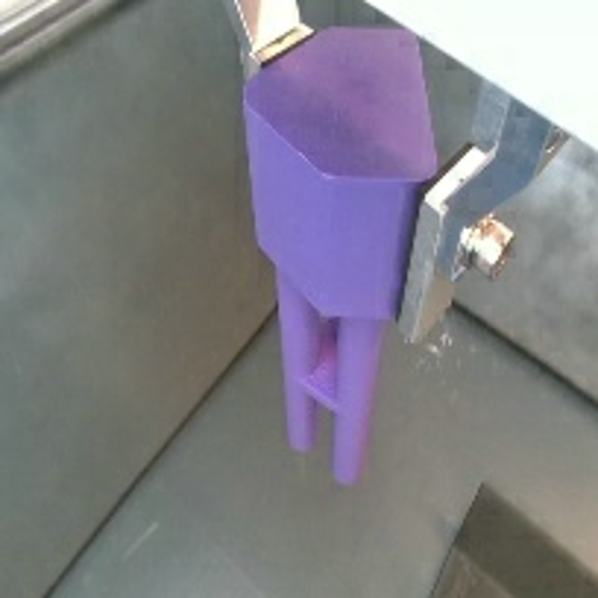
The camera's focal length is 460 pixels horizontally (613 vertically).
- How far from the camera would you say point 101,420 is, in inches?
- I'd estimate 13.0 inches.
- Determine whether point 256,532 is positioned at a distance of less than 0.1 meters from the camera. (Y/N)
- N
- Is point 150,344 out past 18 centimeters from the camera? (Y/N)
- Y
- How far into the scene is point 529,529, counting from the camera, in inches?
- Maybe 11.3 inches.
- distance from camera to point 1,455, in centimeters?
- Roughly 29.6 centimeters.
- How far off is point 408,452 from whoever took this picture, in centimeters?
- The depth is 35.4 centimeters.
